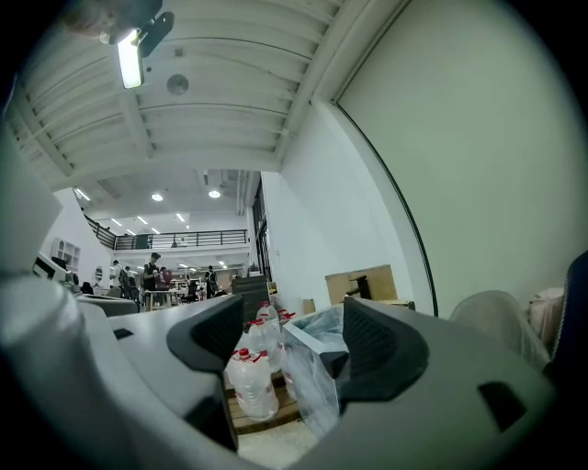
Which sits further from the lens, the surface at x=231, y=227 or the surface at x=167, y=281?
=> The surface at x=231, y=227.
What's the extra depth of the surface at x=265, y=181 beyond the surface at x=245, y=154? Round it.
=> 1.4 metres.
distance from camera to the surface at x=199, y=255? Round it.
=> 6.0 metres.
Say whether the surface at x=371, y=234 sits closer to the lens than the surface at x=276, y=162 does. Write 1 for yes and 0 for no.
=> 1
